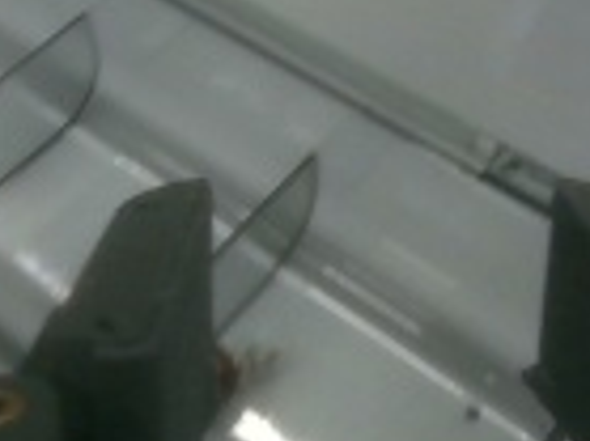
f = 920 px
Input: So which is further, the spot at pixel (82, 345) or the spot at pixel (583, 95)? Format: JSON
Output: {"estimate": "spot at pixel (583, 95)"}
Input: Depth to the spot at pixel (120, 417), please. Use millimetres. Format: JSON
Output: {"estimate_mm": 71}
Input: How far from the camera would you say the spot at pixel (439, 320) is, in millimetres? Format: JSON
Output: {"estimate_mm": 175}
